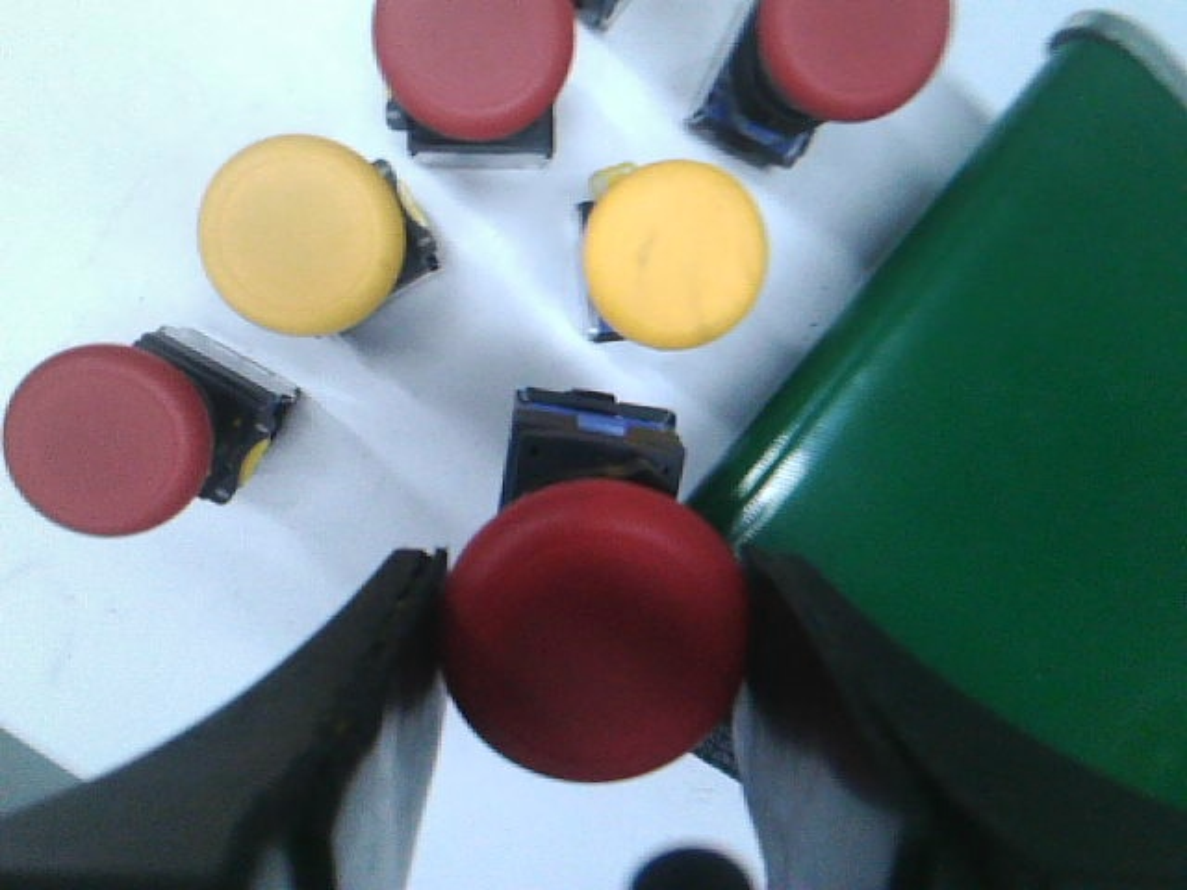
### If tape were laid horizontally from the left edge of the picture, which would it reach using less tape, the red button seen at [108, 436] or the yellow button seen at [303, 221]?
the red button

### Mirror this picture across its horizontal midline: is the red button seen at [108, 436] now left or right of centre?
left

